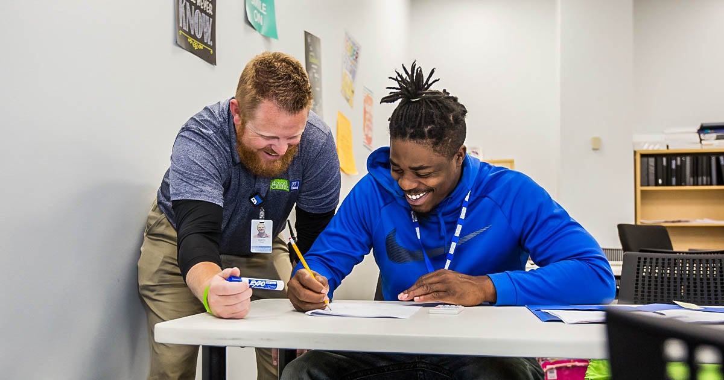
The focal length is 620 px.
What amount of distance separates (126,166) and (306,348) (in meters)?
0.89

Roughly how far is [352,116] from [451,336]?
118 inches

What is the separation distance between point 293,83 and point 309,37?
160 centimetres

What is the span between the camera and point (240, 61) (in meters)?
2.36

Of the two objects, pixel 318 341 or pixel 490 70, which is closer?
pixel 318 341

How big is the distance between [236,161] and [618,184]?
4.90 m

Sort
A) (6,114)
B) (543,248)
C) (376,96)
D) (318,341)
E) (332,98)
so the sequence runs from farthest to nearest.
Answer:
1. (376,96)
2. (332,98)
3. (543,248)
4. (6,114)
5. (318,341)

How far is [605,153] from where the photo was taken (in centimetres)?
580

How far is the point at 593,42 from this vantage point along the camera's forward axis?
19.2 feet

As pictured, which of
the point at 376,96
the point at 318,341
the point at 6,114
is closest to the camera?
the point at 318,341

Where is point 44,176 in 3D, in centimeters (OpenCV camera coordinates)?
(-69, -3, 134)

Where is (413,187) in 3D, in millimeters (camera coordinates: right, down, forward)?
(130, -5, 1562)

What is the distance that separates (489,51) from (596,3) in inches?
44.4

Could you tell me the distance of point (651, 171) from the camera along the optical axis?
5.79m

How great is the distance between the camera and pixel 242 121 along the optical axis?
1621 mm

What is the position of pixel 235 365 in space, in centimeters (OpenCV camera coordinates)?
(-48, 67, 235)

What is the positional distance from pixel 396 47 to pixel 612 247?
8.89 ft

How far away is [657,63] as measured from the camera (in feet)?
20.5

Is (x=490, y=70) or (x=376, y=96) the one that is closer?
(x=376, y=96)

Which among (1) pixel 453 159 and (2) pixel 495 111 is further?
(2) pixel 495 111

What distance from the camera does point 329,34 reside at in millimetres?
3463

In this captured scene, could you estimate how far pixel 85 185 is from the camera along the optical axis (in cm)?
147

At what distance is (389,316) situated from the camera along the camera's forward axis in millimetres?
1218
